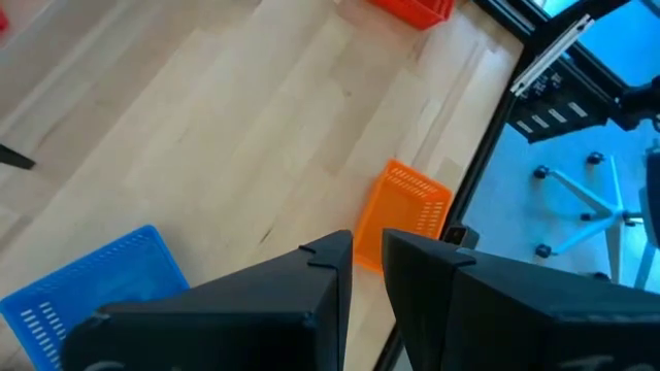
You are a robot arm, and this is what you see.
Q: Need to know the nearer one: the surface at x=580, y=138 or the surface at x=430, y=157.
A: surface at x=430, y=157
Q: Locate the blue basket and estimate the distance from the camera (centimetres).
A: x=88, y=278, 38.4 centimetres
